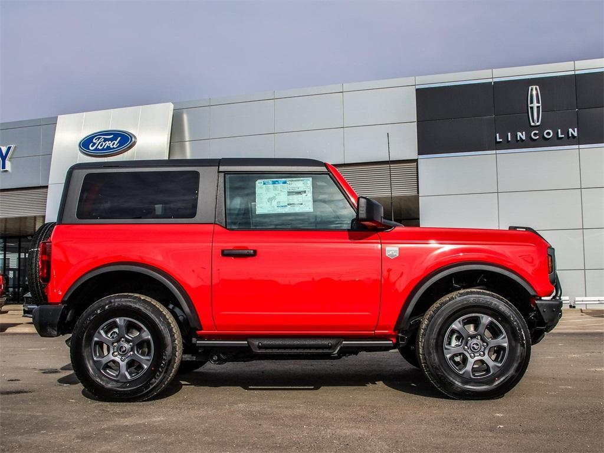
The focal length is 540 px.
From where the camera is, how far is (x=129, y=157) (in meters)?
20.2

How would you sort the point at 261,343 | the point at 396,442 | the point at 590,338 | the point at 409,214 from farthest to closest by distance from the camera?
the point at 409,214, the point at 590,338, the point at 261,343, the point at 396,442

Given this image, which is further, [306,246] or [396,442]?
[306,246]

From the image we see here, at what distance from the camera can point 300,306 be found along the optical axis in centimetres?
449

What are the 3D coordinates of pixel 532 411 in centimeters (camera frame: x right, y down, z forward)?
(174, 140, 408)

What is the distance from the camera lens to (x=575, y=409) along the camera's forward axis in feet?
13.7

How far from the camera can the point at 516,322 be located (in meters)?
4.36

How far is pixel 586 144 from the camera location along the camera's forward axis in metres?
17.1

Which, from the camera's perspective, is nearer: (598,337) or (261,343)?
(261,343)

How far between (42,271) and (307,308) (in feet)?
7.52

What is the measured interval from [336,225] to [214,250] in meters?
1.07

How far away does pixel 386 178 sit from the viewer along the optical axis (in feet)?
60.7

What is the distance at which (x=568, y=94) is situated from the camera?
1725 centimetres

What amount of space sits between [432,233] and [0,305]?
1256cm

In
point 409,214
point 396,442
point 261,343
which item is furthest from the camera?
point 409,214

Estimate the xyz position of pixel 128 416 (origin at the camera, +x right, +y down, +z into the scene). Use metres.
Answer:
(-1.29, 1.41, 4.02)

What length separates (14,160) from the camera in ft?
72.7

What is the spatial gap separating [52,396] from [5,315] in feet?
48.2

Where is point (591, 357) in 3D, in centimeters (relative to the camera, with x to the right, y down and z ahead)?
(385, 174, 718)

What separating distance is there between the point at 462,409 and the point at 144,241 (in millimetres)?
2903

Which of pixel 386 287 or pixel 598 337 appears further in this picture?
pixel 598 337

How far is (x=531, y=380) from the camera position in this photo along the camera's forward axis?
5.30 metres

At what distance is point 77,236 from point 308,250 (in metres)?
1.99
